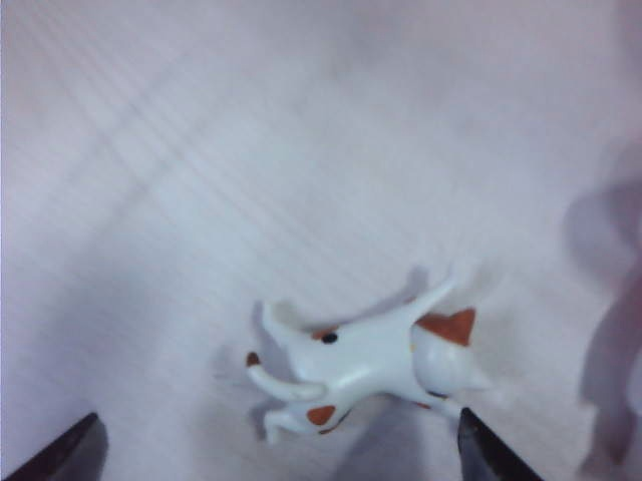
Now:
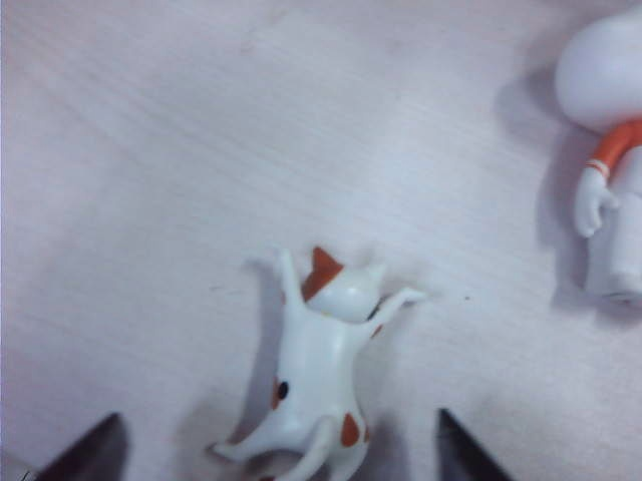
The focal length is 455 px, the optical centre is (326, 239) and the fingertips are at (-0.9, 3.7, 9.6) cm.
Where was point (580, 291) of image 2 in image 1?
[614, 464]
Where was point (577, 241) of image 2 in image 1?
[624, 410]
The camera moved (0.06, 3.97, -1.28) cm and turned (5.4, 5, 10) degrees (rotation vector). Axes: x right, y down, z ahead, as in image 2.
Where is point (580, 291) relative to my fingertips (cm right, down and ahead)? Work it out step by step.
Match in image 1: (614, 464)
Lens distortion: small
Corrected for the turn = (614, 464) rotated by (-5.4, -5, -10) degrees = (610, 455)
Shift in y = 455 - 291 = 164 px
Pixels from centre = 455 - 239 = 216 px
Depth = (focal length * move down - pixels from centre * move ahead) / shift = (455 * 3.97 - 216 * (-1.28)) / 164 = (1806.35 - (-276.48)) / 164 = 2082.83 / 164 = 12.7 cm
Right of the camera = (x - centre x) * depth / focal length = (580 - 326) * 12.7 / 455 = 7.1 cm
Down from the camera = (y - centre y) * depth / focal length = (291 - 239) * 12.7 / 455 = 1.5 cm
From the fingertips = (right, down, depth) - fingertips = (7.1, 1.5, 12.7) - (-0.9, 3.7, 9.6) = (8.0, -2.2, 3.1) cm
Between the fingers? no
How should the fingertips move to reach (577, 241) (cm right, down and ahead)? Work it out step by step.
Match in image 1: (624, 410)
Lens distortion: small
Corrected for the turn = (624, 410) rotated by (-5.4, -5, -10) degrees = (607, 399)
Shift in y = 399 - 241 = 158 px
Pixels from centre = 399 - 239 = 160 px
Depth = (focal length * move down - pixels from centre * move ahead) / shift = (455 * 3.97 - 160 * (-1.28)) / 158 = (1806.35 - (-204.8)) / 158 = 2011.15 / 158 = 12.7 cm
Right of the camera = (x - centre x) * depth / focal length = (577 - 326) * 12.7 / 455 = 7.0 cm
Down from the camera = (y - centre y) * depth / focal length = (241 - 239) * 12.7 / 455 = 0.1 cm
From the fingertips = (right, down, depth) - fingertips = (7.0, 0.1, 12.7) - (-0.9, 3.7, 9.6) = (7.9, -3.6, 3.1) cm
Between the fingers? no
